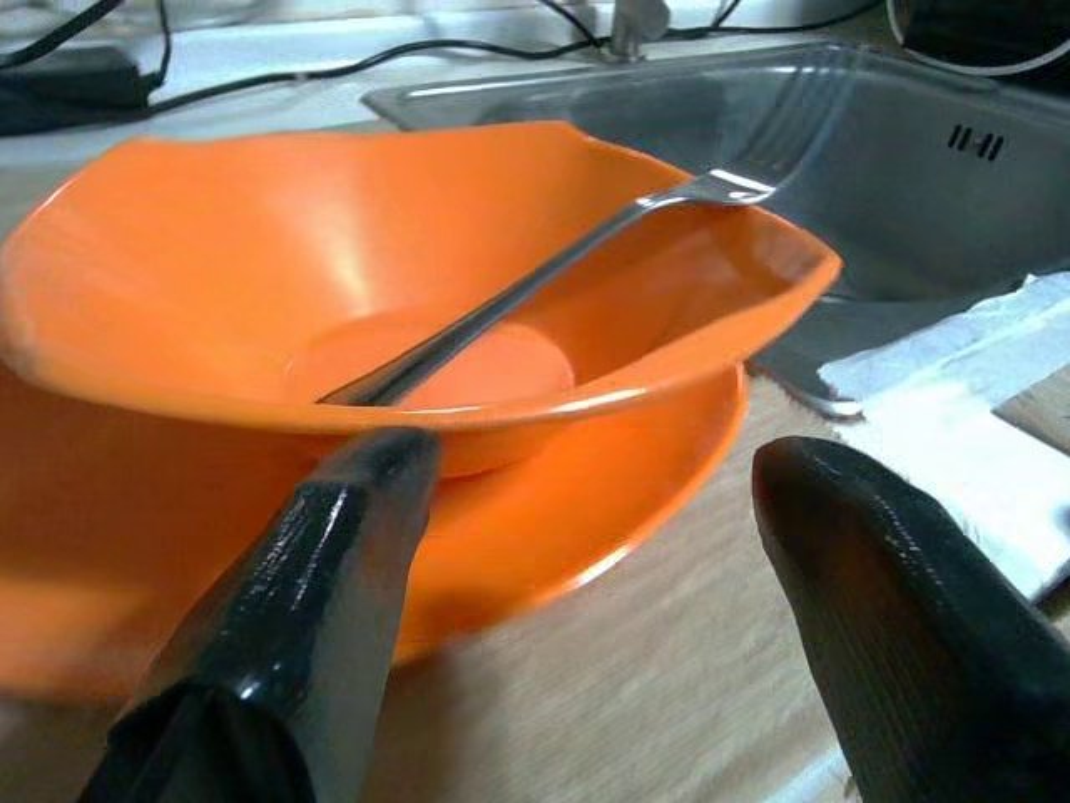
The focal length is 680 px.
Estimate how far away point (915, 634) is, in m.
0.064
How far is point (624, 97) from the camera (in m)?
0.592
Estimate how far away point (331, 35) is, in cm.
53.0
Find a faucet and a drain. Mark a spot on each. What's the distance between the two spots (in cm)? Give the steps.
Faucet: pixel (632, 32), depth ≈ 59.0 cm
Drain: pixel (987, 146), depth ≈ 60.8 cm
Offset in the image plane ≈ 33.5 cm
Depth offset = 60.8 − 59.0 = 1.8 cm
Total distance = √(offset in the image plane² + depth offset²) = √(33.5² + 1.8²) = 33.5 cm
